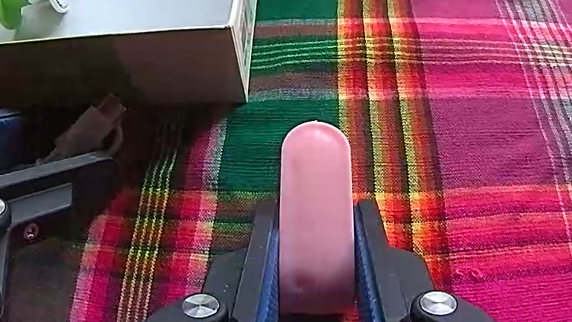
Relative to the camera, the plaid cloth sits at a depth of 14.8 cm.
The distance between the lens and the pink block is 11.5 cm.
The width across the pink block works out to 1.7 cm.
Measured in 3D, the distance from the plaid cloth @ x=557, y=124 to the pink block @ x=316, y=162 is 9.1 cm.
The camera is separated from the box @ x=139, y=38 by 13.0 cm.
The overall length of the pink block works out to 4.8 cm.
